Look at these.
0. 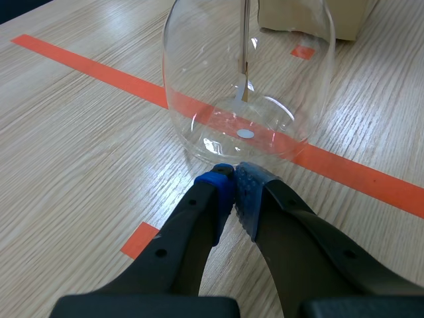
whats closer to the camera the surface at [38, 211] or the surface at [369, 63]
surface at [38, 211]
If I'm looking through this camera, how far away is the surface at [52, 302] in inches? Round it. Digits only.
5
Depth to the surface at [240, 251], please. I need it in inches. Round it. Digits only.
5
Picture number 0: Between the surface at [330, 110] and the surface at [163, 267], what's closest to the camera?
surface at [163, 267]
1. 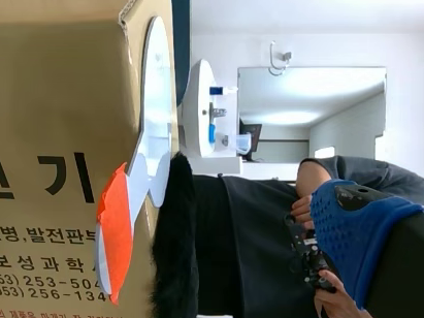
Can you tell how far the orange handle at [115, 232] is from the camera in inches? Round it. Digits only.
3
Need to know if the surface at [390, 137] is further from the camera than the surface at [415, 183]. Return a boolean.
True
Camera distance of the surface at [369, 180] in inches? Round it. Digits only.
40
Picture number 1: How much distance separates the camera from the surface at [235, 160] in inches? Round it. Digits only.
97
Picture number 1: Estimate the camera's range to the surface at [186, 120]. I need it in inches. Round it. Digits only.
90
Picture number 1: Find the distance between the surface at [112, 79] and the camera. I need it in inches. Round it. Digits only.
4
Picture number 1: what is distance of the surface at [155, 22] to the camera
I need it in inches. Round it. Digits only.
5
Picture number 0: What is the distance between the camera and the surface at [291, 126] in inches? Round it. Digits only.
7
